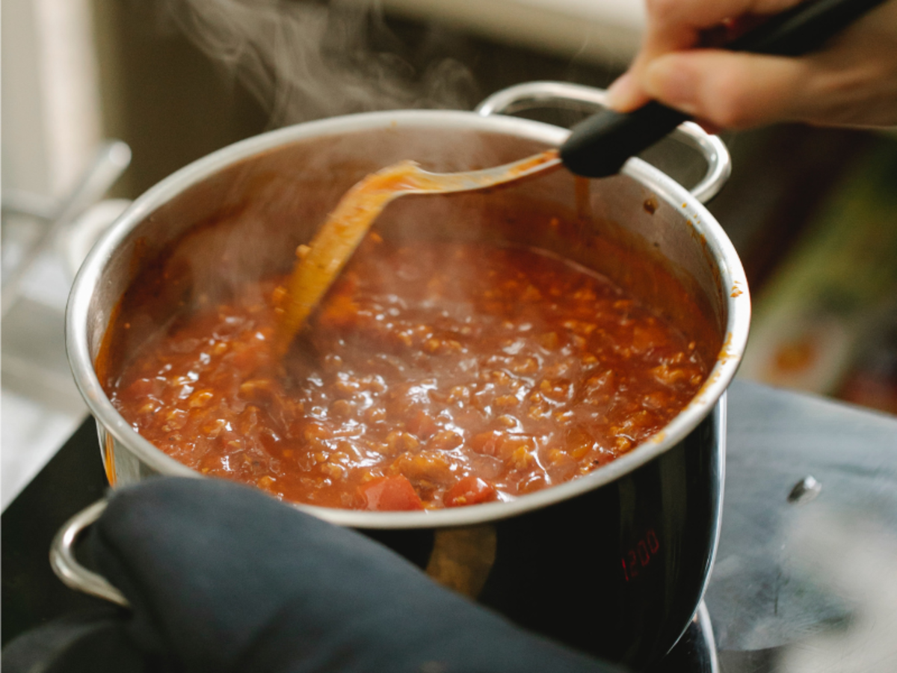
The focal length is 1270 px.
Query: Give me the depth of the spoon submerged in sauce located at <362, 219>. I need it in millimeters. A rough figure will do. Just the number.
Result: 523
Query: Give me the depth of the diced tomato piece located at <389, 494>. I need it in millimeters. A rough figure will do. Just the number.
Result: 442
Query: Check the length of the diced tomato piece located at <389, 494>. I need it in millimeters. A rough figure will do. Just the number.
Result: 21
